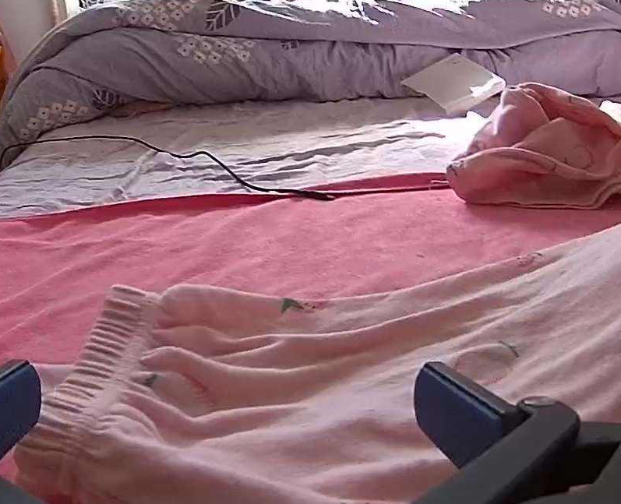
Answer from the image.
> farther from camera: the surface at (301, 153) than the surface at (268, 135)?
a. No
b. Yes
a. No
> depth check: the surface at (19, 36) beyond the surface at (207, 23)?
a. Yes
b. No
a. Yes
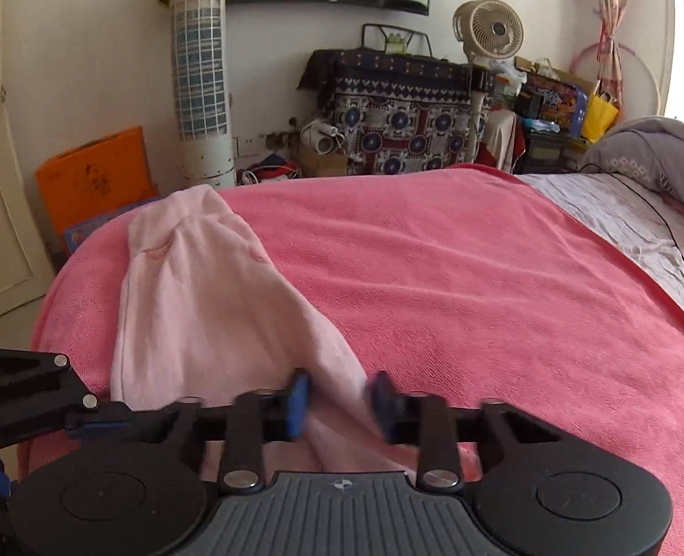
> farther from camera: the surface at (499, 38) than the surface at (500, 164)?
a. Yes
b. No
b. No
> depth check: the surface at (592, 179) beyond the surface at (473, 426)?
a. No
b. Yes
b. Yes
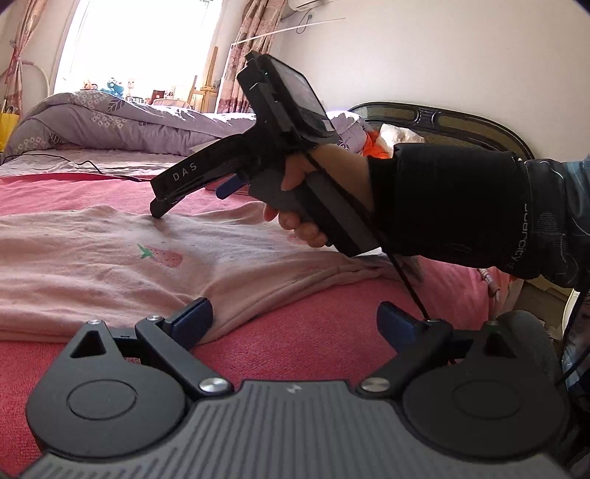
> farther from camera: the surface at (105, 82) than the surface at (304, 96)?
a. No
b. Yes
b. Yes
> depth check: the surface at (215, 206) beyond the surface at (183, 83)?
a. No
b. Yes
a. No
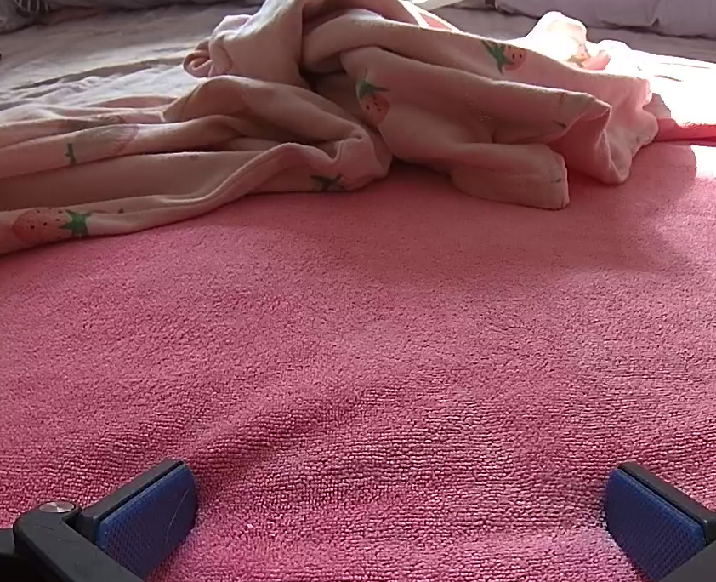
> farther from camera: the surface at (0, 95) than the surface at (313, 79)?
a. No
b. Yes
b. Yes
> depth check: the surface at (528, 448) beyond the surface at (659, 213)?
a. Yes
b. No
b. No
